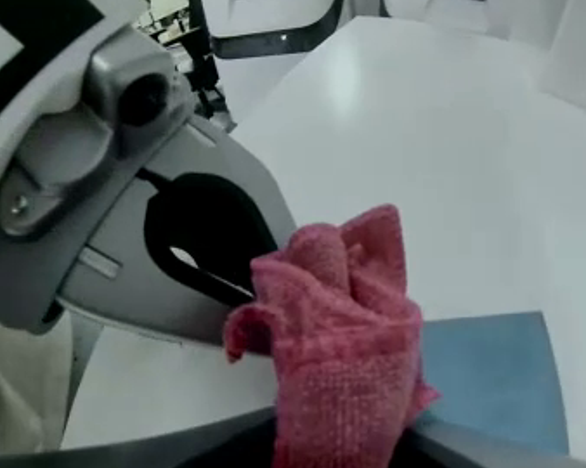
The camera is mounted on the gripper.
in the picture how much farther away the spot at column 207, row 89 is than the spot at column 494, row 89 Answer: 1351 mm
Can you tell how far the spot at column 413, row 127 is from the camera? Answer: 238 mm
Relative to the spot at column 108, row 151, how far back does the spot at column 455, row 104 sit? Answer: 178 mm
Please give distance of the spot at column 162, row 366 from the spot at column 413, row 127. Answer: 287 mm
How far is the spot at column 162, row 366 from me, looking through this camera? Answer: 141 mm
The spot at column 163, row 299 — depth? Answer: 87 mm
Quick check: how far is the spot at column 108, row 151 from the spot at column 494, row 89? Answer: 420 mm
